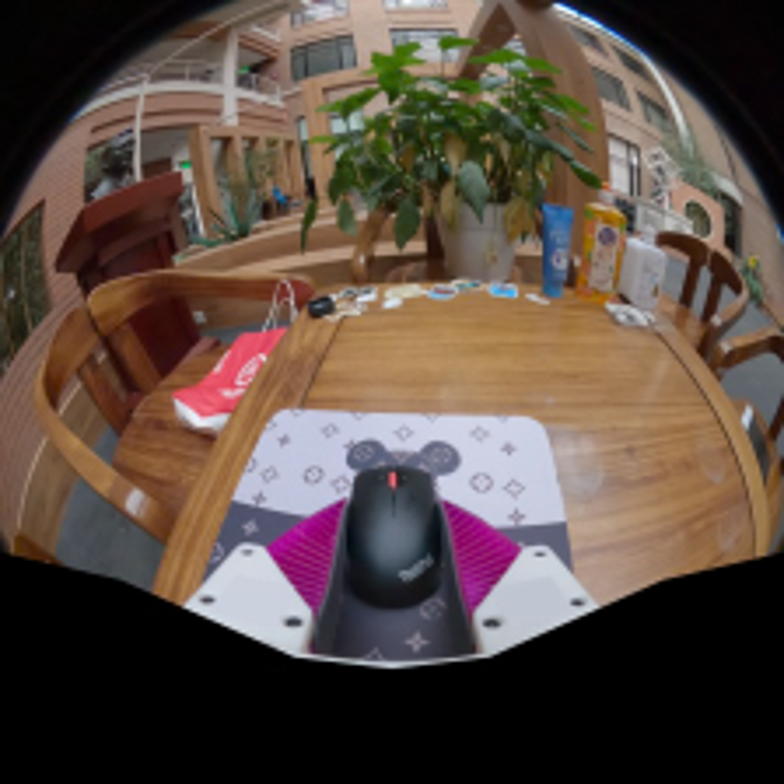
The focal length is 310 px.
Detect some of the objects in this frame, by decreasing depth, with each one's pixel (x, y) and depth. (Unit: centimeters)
1. red shopping bag: [208, 404], 50.1 cm
2. small sticker: [439, 292], 48.8 cm
3. small black object: [323, 306], 44.4 cm
4. orange bottle: [600, 271], 39.8 cm
5. blue tube: [558, 222], 37.5 cm
6. white patterned mouse pad: [502, 470], 21.9 cm

